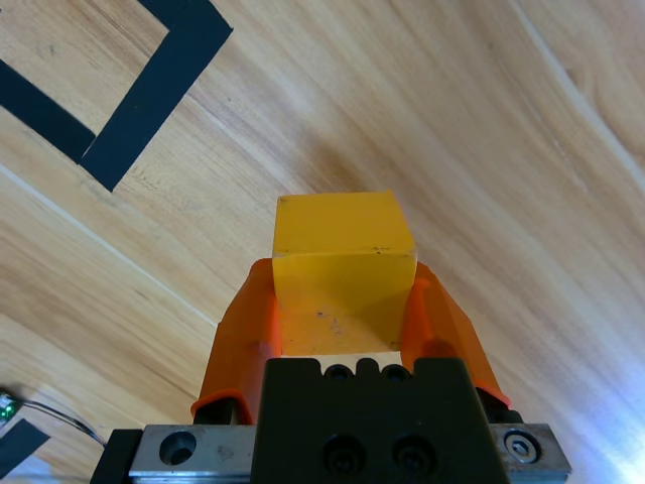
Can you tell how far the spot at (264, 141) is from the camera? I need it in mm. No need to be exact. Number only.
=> 187
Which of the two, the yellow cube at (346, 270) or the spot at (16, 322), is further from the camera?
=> spot at (16, 322)
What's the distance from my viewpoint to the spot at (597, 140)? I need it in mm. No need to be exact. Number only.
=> 180
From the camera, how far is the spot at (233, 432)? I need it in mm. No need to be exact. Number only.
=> 79
